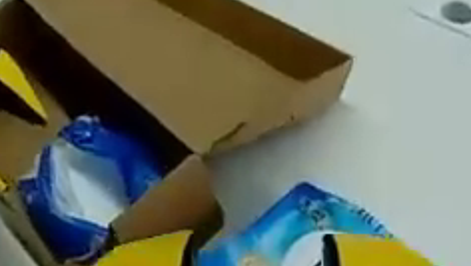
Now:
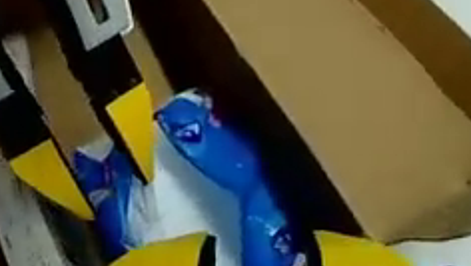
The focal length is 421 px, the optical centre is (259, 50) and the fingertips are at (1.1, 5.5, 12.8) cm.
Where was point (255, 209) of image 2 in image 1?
[138, 176]
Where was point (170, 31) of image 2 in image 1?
[63, 81]
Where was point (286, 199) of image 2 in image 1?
[157, 161]
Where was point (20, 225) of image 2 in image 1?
out of view
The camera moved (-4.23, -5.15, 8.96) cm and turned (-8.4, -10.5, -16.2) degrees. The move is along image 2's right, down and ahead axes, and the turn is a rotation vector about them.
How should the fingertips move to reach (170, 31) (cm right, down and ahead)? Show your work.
Match in image 1: (63, 81)
Lens distortion: large, but it has little effect on this depth
Without the rotation = (63, 81) rotated by (8.4, 10.5, 16.2) degrees = (156, -23)
Shift in y = -23 − 31 = -54 px
Pixels from centre = -23 − 50 = -73 px
Depth = (focal length × move down − pixels from centre × move ahead) / shift = (421 × (-5.15) − (-73) × 8.96) / (-54) = (-2168.15 − (-654.08)) / (-54) = -1514.07 / (-54) = 28.0 cm
Right of the camera = (x − centre x) × depth / focal length = (170 − 259) × 28.0 / 421 = -5.9 cm
Down from the camera = (y − centre y) × depth / focal length = (31 − 50) × 28.0 / 421 = -1.3 cm
From the fingertips = (right, down, depth) − fingertips = (-5.9, -1.3, 28.0) − (1.1, 5.5, 12.8) = (-7.0, -6.8, 15.2) cm
Between the fingers? no
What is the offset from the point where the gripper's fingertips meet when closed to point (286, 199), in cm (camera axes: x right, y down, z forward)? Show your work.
Match in image 1: (157, 161)
Lens distortion: small
Without the rotation = (157, 161) rotated by (8.4, 10.5, 16.2) degrees = (220, 75)
Shift in y = 75 − 199 = -124 px
Pixels from centre = 75 − 50 = 25 px
Depth = (focal length × move down − pixels from centre × move ahead) / shift = (421 × (-5.15) − 25 × 8.96) / (-124) = (-2168.15 − 224) / (-124) = -2392.15 / (-124) = 19.3 cm
Right of the camera ≈ 1.3 cm
Down from the camera ≈ 7.1 cm
From the fingertips = (right, down, depth) − fingertips = (1.3, 7.1, 19.3) − (1.1, 5.5, 12.8) = (0.2, 1.6, 6.5) cm
Between the fingers? no
